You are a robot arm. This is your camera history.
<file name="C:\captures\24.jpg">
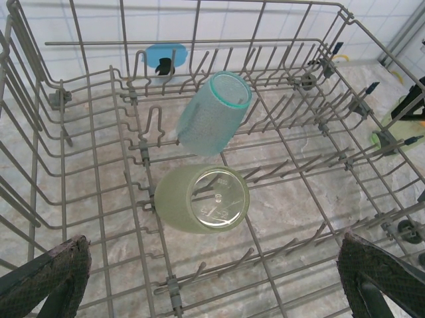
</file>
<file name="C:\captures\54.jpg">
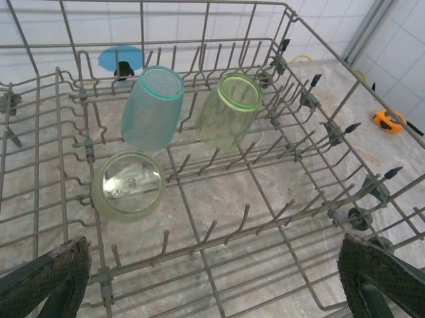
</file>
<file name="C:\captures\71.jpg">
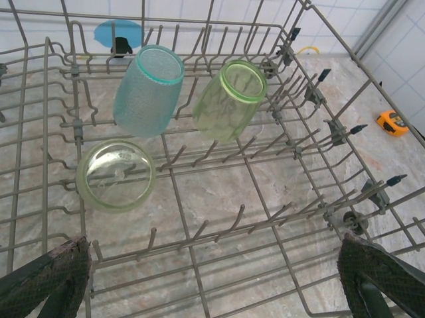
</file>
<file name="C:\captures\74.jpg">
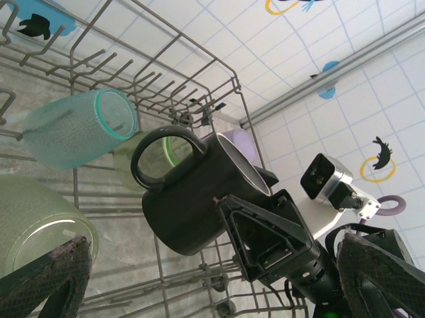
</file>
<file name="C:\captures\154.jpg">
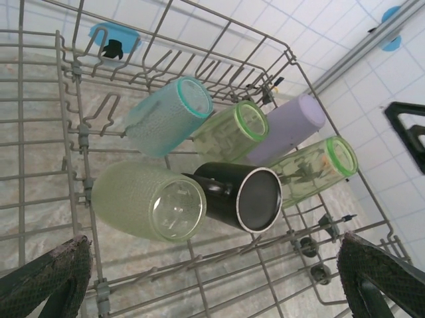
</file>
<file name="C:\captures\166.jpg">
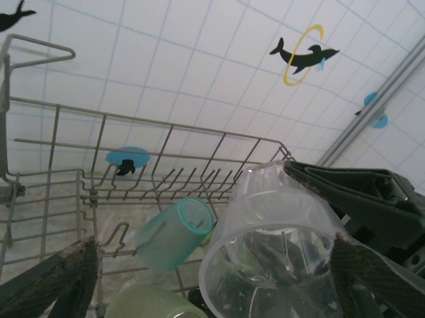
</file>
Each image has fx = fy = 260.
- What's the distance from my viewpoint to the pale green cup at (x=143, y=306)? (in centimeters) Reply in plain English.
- Measured from the camera, the pale green cup at (x=143, y=306) is 24.8 cm away.
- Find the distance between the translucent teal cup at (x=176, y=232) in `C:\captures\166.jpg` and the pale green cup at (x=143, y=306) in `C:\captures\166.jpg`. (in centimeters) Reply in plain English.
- Measured in 3D, the distance from the translucent teal cup at (x=176, y=232) in `C:\captures\166.jpg` to the pale green cup at (x=143, y=306) in `C:\captures\166.jpg` is 9.1 cm.
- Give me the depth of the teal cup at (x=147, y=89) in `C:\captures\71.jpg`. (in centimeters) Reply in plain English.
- The camera's distance to the teal cup at (x=147, y=89) in `C:\captures\71.jpg` comes out to 28.1 cm.
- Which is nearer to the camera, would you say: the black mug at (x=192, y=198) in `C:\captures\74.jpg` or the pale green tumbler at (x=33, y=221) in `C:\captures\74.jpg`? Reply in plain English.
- Looking at the black mug at (x=192, y=198) in `C:\captures\74.jpg` and the pale green tumbler at (x=33, y=221) in `C:\captures\74.jpg`, the camera sits closer to the pale green tumbler.
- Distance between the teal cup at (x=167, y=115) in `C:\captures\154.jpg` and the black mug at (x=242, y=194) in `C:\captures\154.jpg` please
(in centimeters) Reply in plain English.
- The actual distance between the teal cup at (x=167, y=115) in `C:\captures\154.jpg` and the black mug at (x=242, y=194) in `C:\captures\154.jpg` is close to 12.4 cm.
